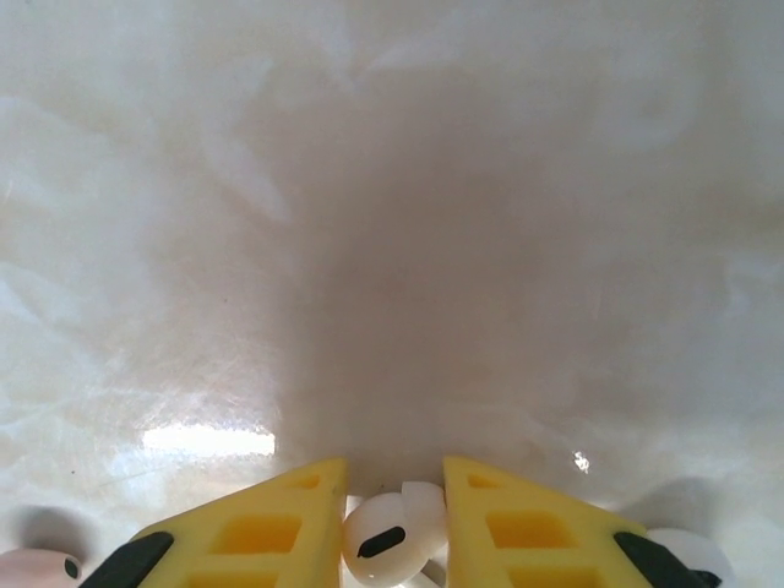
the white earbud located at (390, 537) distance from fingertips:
0.010 m
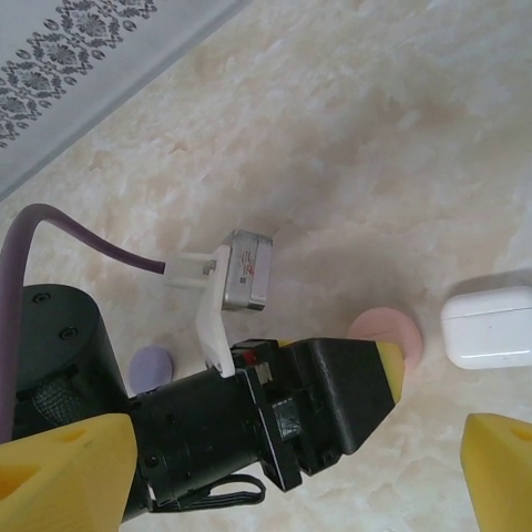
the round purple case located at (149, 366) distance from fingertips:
0.343 m
